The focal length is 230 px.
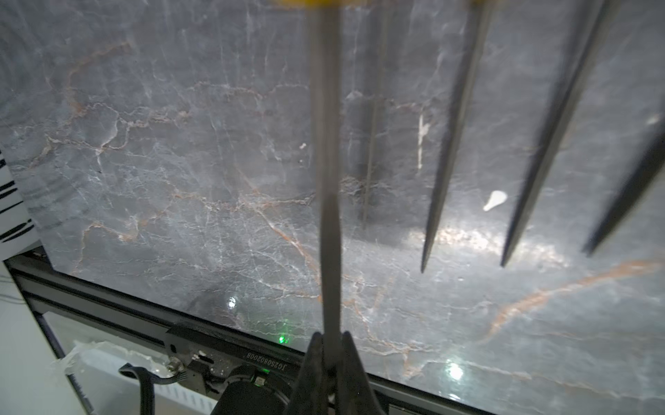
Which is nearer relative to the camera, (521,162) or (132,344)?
(521,162)

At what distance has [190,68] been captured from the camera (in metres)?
0.126

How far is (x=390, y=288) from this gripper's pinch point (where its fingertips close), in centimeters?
5.9

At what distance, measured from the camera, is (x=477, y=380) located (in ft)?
0.483

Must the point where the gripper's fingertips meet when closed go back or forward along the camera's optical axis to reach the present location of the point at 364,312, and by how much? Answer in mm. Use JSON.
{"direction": "forward", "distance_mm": 57}

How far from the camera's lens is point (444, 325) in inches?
5.50

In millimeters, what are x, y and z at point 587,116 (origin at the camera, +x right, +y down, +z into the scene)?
(101, -35, 91)

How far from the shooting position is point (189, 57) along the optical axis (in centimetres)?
12.4

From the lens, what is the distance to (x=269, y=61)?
114 mm

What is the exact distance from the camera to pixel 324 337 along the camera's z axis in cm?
8.7

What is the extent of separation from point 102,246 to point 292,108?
21.1 cm

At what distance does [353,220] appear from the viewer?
13.2 centimetres

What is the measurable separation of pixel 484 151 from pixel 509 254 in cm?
5.2

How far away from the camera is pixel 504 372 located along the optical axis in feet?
0.460

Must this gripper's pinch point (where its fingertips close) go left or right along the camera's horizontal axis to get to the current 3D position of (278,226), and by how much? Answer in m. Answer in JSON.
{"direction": "left", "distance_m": 0.032}

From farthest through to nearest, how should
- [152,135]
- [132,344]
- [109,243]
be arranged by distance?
[132,344]
[109,243]
[152,135]

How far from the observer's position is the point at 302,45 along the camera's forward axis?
108 mm

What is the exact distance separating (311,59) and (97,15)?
0.129 m

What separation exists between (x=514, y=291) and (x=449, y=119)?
0.091m

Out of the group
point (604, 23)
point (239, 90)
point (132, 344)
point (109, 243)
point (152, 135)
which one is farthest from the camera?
point (132, 344)

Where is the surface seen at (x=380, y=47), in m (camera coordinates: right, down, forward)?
(0.022, -0.066, 0.100)

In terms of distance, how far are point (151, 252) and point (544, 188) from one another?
25.6 cm

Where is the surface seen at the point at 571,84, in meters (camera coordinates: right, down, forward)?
(0.092, -0.045, 0.089)

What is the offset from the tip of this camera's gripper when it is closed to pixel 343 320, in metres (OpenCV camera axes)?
(0.009, 0.020, 0.064)

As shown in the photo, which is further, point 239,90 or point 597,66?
point 239,90

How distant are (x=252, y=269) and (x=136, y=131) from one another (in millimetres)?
113

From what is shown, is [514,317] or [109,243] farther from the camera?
[109,243]
